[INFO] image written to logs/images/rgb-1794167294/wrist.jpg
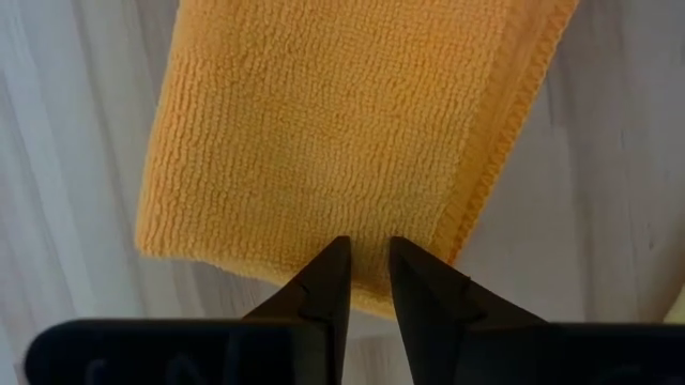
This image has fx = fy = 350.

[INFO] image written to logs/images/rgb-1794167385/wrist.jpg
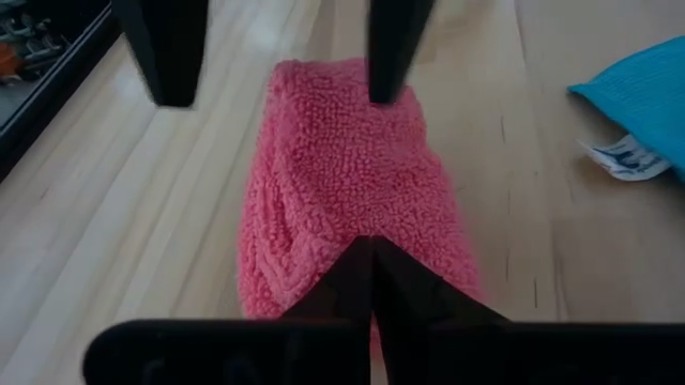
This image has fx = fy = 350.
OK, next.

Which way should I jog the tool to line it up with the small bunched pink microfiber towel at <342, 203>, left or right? Left
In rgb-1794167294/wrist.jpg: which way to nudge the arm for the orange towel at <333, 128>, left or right Left
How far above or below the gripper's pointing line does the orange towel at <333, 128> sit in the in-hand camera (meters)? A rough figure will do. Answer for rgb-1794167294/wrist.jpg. 0.04m up
